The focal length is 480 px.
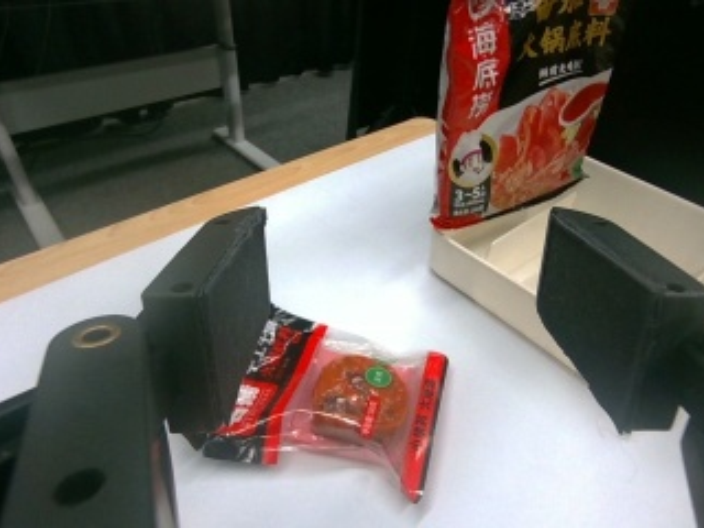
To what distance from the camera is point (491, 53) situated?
29.1 cm

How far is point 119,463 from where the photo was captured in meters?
0.051

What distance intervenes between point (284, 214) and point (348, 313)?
5.78 inches

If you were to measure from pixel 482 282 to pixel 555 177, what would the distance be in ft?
0.366

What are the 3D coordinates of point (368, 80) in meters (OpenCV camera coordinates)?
(0.055, -0.587, 1.518)

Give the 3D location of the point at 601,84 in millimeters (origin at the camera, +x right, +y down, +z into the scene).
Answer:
(191, -137, 353)

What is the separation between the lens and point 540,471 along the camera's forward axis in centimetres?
27.9

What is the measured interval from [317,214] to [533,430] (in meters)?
0.278

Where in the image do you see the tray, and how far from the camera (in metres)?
[702, 236], 0.349 metres

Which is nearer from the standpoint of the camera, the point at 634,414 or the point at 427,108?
the point at 634,414

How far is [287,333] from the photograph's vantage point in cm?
34.2

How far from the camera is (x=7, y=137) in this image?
1.411m

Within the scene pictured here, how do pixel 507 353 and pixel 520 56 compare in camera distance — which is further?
pixel 507 353

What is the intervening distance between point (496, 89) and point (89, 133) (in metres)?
2.083

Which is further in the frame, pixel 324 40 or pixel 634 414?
pixel 324 40

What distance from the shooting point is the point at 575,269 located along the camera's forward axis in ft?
0.302

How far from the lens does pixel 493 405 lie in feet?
1.028

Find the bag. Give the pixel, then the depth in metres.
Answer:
[524, 104], 0.327 metres

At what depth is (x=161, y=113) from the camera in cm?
210.7
